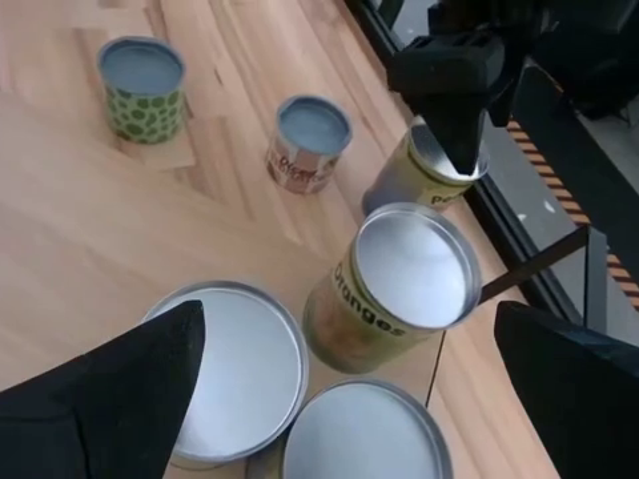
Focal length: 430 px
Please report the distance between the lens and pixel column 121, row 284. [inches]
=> 10.3in
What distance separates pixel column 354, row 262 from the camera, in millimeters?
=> 203mm
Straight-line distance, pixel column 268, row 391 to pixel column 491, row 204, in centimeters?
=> 34.3cm
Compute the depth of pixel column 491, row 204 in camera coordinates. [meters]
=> 0.431m
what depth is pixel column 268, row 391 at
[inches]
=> 6.4in
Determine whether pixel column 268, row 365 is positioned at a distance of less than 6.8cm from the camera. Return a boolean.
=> false
